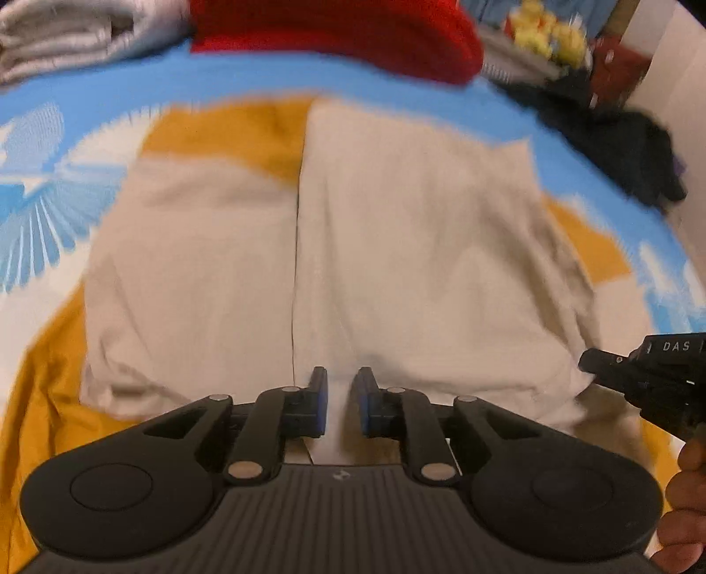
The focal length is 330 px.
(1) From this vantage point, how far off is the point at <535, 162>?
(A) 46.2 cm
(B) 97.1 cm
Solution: A
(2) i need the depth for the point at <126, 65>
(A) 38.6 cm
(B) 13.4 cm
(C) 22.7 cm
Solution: A
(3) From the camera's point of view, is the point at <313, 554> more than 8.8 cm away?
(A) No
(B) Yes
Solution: A
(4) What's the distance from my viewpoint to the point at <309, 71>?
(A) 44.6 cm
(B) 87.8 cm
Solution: A
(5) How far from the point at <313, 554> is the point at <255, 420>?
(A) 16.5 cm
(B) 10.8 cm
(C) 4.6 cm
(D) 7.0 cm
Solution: C
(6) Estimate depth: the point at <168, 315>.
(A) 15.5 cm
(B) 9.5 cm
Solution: A
